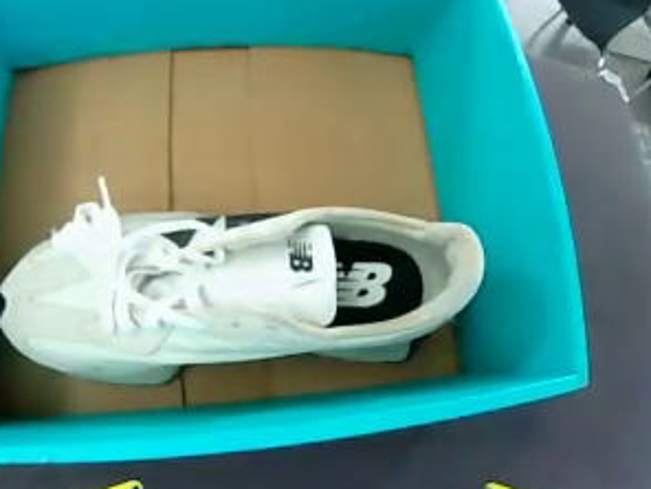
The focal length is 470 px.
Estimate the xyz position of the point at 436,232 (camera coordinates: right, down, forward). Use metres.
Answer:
(0.060, -0.008, 0.246)

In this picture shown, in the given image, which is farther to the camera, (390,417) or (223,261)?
(223,261)

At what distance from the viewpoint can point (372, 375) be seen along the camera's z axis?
1.072 feet

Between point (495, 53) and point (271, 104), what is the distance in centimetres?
17.5

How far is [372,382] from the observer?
32.5 centimetres

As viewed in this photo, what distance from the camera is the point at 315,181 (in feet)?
1.156

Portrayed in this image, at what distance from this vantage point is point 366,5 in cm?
33.2

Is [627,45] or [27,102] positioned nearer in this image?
[27,102]

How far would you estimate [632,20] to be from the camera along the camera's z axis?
34.21 inches

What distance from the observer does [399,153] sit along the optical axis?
0.376 m

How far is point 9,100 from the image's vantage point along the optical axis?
0.311m

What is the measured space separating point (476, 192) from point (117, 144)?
0.267 m

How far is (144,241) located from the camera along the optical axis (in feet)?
0.751

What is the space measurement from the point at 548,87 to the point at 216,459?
490mm

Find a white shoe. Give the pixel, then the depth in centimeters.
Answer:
(243, 296), 22.3 centimeters

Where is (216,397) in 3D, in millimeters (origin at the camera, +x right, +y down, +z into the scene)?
(-75, 103, 299)

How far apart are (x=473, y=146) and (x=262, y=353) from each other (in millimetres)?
209

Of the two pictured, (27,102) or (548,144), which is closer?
(548,144)
